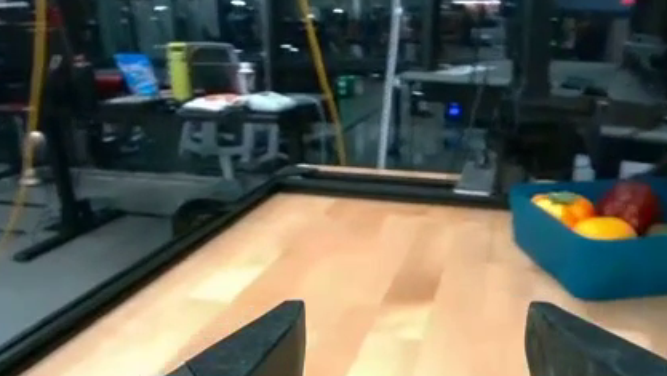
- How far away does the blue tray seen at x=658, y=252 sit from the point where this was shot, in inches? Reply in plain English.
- The blue tray seen at x=658, y=252 sits 18.4 inches from the camera.
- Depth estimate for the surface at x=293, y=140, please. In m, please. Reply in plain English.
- Along the camera's viewing axis, the surface at x=293, y=140 is 2.699 meters out.
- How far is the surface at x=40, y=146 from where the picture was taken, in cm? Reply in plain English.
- Relative to the camera, the surface at x=40, y=146 sits at a depth of 321.8 centimeters.
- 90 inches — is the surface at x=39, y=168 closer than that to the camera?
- No.
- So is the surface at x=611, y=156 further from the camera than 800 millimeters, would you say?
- Yes.
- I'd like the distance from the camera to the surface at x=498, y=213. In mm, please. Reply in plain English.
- The surface at x=498, y=213 lies at roughly 714 millimeters from the camera.
